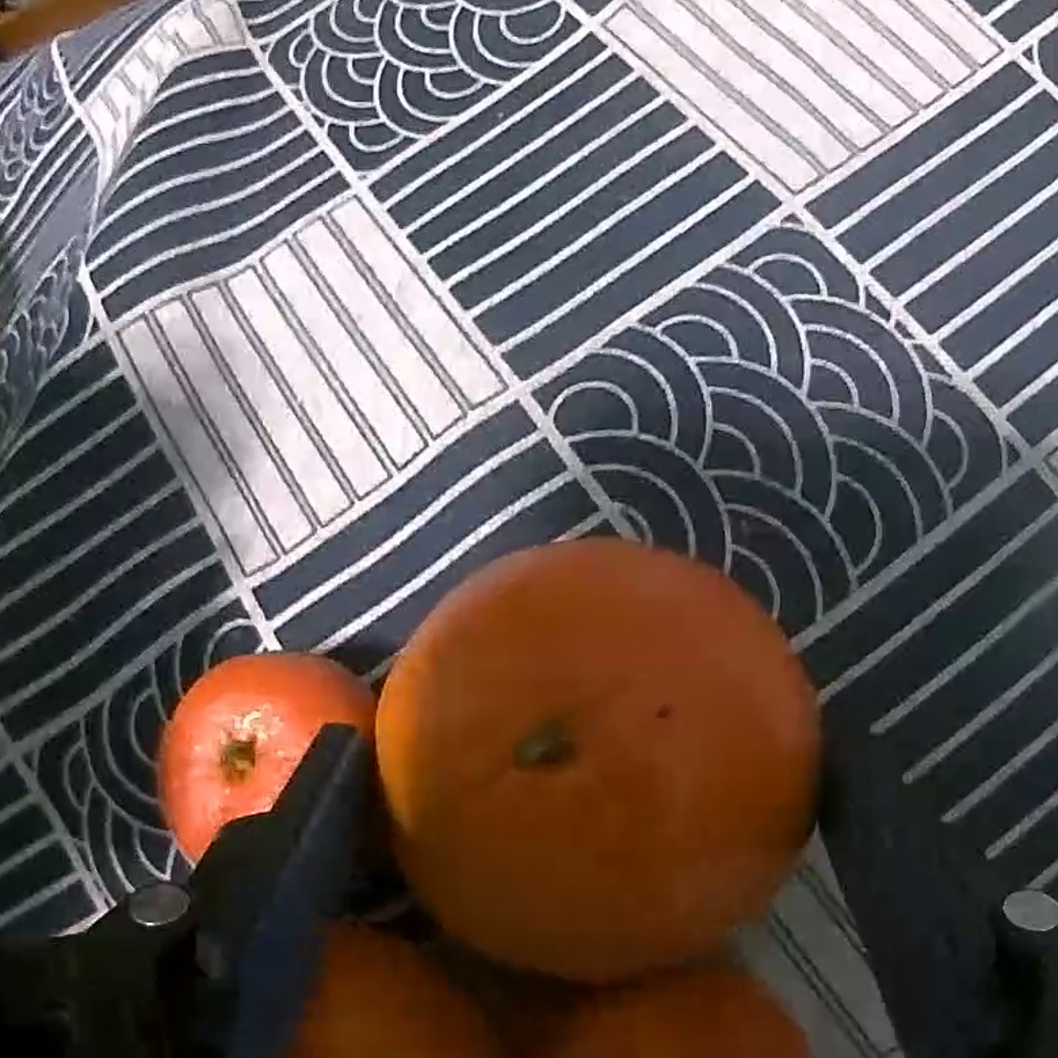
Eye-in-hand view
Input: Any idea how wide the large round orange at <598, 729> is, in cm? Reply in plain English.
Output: The real width of the large round orange at <598, 729> is roughly 5.8 cm.
